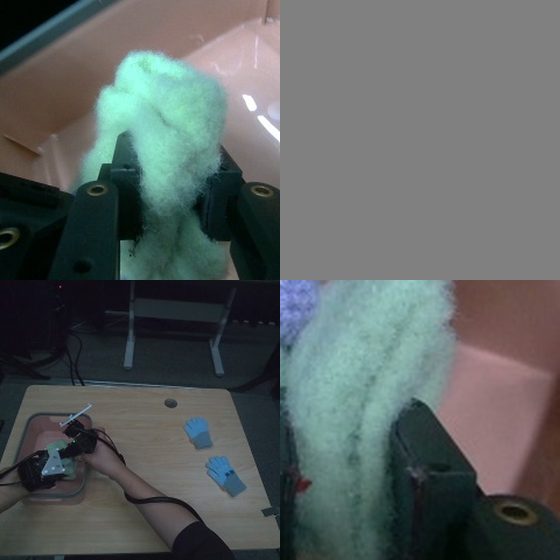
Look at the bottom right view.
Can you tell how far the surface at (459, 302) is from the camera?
155 millimeters.
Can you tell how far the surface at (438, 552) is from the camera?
80 millimeters.
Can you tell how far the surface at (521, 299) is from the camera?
141 millimeters.
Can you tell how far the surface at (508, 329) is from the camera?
161 millimeters.
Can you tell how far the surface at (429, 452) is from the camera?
81 millimeters.
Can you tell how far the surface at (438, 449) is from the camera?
83 millimeters.
